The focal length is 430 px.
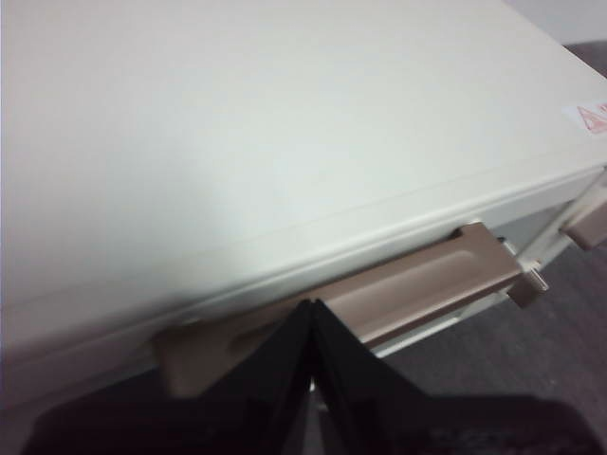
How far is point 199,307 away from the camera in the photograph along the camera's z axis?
0.120 metres

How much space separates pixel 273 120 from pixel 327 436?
111 mm

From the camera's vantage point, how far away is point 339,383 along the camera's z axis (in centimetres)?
8.4

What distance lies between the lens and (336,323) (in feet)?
0.368

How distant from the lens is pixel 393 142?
17.0 cm

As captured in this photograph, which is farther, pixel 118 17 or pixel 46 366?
pixel 118 17

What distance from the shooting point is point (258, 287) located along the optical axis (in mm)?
126

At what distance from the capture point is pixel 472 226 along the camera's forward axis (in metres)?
0.170

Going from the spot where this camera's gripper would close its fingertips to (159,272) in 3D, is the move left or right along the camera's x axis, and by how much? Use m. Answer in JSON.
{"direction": "left", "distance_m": 0.042}

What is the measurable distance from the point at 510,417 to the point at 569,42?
93.1 centimetres

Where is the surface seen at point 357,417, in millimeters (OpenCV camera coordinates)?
(7, 29, 67)

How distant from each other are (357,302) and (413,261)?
29 mm

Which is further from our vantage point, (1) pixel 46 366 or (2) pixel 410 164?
(2) pixel 410 164

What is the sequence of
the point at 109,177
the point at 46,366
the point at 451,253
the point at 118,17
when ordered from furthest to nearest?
the point at 118,17, the point at 451,253, the point at 109,177, the point at 46,366

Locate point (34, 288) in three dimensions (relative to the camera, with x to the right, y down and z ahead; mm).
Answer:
(-69, 15, 108)

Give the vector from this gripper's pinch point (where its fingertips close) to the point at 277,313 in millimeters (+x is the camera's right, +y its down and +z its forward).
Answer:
(-11, -4, 8)

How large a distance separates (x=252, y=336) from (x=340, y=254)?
1.43 inches

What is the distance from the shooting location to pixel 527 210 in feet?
0.638

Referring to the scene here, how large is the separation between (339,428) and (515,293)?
26.4 centimetres

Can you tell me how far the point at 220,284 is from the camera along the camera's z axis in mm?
119

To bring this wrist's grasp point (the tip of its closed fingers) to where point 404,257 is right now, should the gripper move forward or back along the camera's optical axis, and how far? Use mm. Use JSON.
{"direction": "forward", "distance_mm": 33}

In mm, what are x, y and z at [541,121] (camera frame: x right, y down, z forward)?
(106, -49, 199)

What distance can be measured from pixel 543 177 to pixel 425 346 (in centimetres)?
21.0

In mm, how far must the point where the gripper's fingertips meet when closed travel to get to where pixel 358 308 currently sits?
21

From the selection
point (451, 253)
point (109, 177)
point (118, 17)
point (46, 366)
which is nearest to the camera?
point (46, 366)

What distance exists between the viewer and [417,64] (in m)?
0.211

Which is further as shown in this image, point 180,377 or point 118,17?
point 118,17
